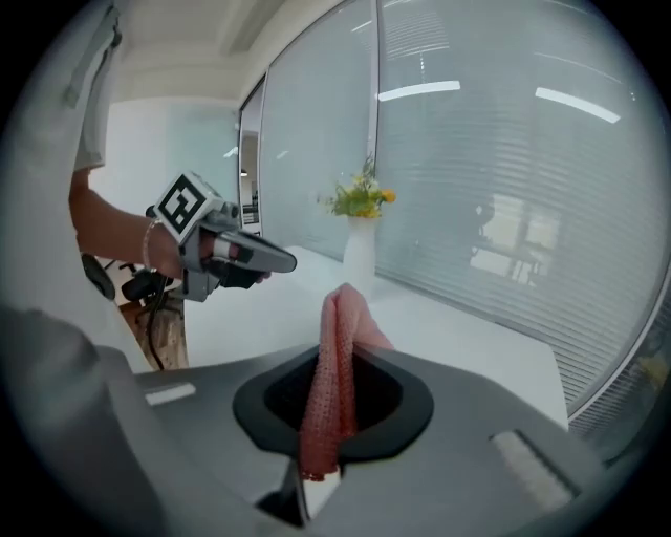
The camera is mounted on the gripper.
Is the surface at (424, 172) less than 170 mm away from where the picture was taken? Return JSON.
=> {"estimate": false}
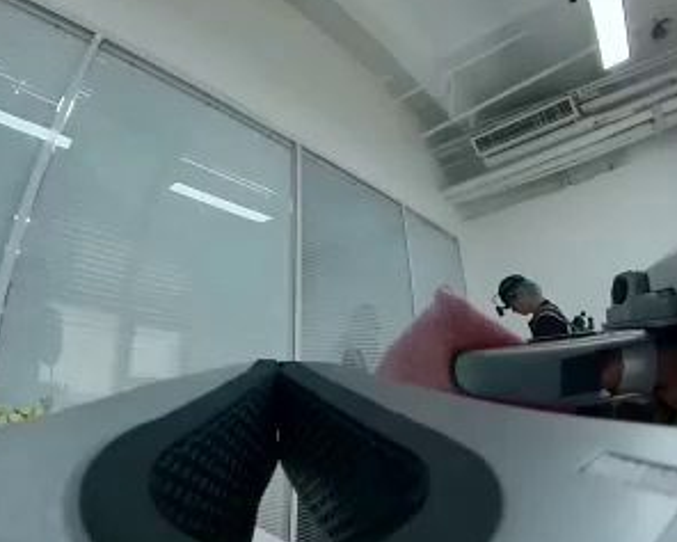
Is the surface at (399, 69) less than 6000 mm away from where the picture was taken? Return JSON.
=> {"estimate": true}
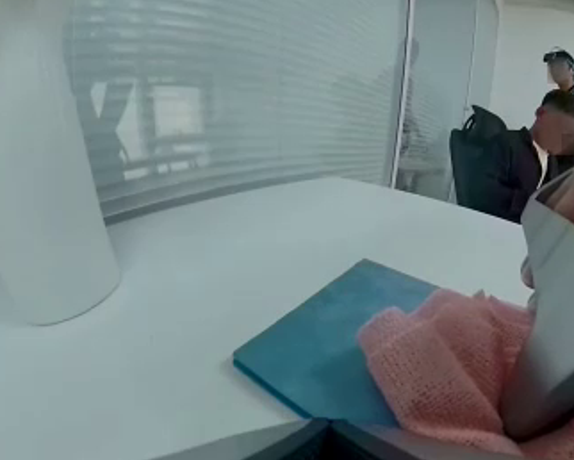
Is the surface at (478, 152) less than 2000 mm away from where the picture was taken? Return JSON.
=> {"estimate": true}
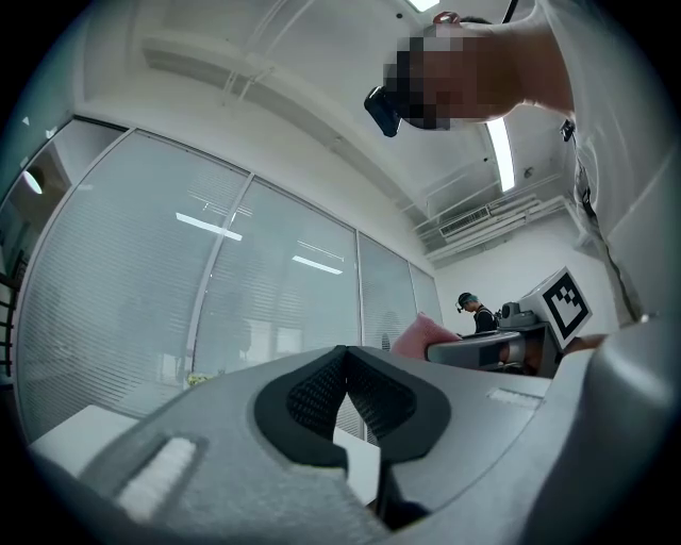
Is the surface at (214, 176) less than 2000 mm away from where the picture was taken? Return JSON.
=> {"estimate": true}
